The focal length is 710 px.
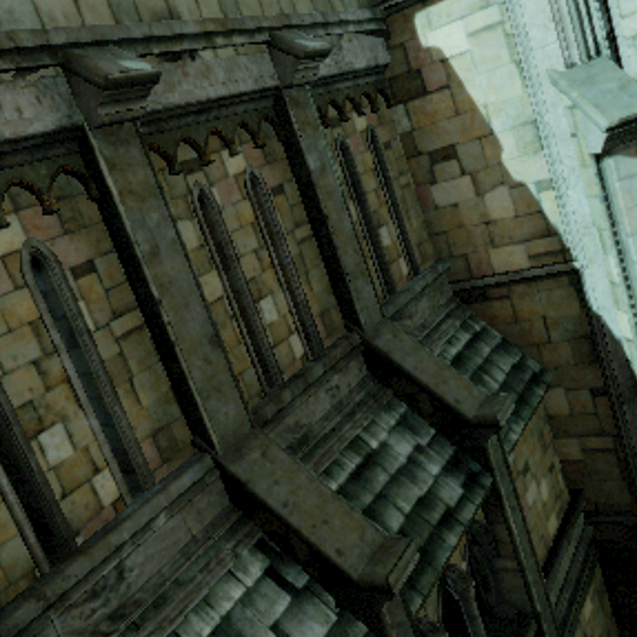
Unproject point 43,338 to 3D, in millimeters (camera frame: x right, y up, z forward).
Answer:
(-2351, -168, 6115)

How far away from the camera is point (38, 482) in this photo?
5.87m

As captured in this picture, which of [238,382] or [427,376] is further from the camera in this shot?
[427,376]

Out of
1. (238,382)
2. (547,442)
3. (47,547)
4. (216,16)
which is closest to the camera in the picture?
(47,547)

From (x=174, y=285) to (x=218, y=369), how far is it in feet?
3.27

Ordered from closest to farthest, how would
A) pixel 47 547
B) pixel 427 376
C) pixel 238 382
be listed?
pixel 47 547 < pixel 238 382 < pixel 427 376

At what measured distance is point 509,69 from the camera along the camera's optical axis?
35.5 feet

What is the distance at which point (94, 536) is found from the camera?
6.19 metres

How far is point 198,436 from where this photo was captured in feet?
23.8

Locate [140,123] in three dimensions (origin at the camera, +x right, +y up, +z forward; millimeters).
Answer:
(-1775, 1966, 7151)

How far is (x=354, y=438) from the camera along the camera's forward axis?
29.6 feet

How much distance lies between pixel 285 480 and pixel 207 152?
370 cm

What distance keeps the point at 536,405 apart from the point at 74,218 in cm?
770

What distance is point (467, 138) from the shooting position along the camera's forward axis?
1156 centimetres

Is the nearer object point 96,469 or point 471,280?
point 96,469

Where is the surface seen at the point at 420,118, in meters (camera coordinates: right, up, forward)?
(1.72, 3.34, 11.84)

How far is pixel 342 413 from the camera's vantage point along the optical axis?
9242 mm

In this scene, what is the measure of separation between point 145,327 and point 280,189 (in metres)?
2.96

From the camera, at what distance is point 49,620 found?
18.6ft

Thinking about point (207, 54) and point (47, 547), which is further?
point (207, 54)

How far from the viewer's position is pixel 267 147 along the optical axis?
8.97 meters

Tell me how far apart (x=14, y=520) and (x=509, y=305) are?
892cm

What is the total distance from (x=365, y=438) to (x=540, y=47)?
6.12 m
